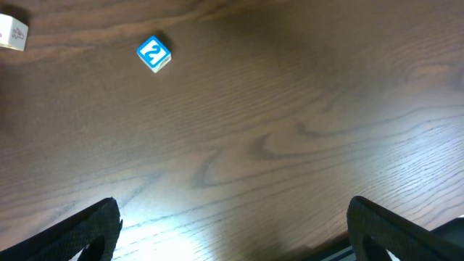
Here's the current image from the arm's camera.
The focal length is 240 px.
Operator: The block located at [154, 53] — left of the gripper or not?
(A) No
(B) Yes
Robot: (B)
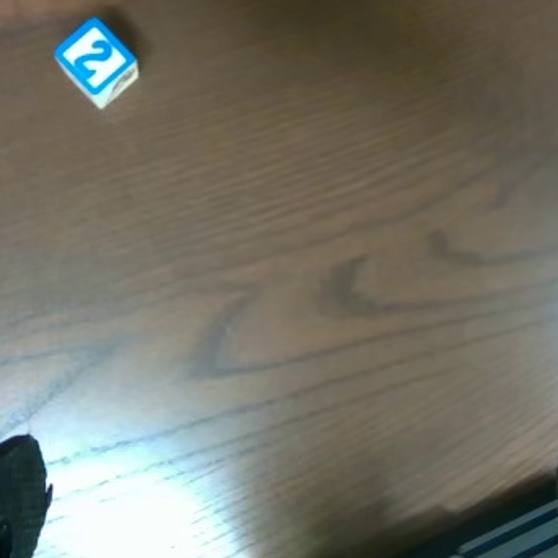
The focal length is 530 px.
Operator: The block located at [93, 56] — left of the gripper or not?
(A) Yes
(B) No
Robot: (A)
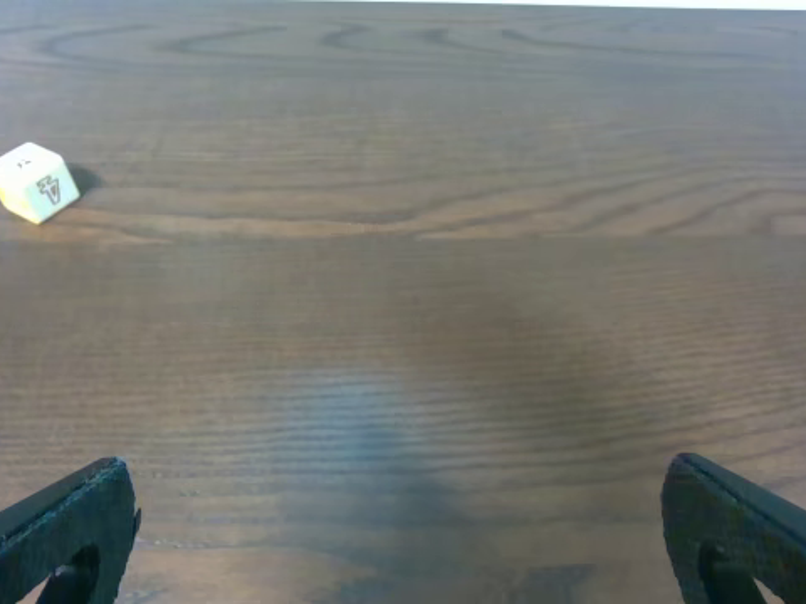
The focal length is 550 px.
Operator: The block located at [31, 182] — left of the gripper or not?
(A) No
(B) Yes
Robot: (B)
